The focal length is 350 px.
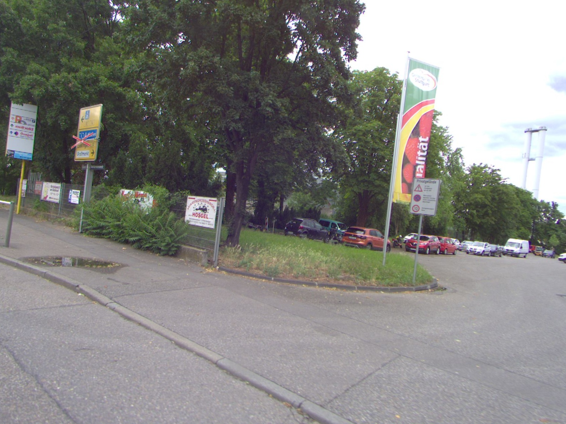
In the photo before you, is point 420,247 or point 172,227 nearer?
point 172,227

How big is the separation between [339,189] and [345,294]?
1274 inches

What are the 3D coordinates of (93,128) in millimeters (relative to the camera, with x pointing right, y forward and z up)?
(-6113, 11091, 2606)

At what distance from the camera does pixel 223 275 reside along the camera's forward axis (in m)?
7.50

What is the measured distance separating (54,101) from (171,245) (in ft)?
33.2

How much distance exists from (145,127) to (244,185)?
9.30 metres

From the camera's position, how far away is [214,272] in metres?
7.77

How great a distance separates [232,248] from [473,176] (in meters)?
73.9

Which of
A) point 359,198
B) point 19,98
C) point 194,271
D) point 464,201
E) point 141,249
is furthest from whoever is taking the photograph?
point 464,201

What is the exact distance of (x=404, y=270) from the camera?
12.1 meters

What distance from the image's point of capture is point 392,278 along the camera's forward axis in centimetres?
1027

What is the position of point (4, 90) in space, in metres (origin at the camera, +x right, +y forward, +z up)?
(-13.63, 16.69, 5.70)

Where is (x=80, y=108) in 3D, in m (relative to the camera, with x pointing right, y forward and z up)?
(-8.29, 14.05, 4.06)

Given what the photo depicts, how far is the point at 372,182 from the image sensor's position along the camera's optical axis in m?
32.6

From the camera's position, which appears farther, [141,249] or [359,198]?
[359,198]

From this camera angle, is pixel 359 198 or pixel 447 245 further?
pixel 359 198

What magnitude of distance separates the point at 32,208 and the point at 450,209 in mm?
70563

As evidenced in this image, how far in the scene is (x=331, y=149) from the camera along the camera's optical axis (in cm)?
946

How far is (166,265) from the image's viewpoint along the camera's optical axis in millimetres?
7621

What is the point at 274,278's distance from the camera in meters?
7.80

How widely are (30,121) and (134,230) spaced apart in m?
11.2

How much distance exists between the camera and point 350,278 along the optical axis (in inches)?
348

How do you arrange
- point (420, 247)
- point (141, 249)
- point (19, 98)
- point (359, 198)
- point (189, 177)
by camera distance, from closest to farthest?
point (141, 249) → point (189, 177) → point (19, 98) → point (420, 247) → point (359, 198)
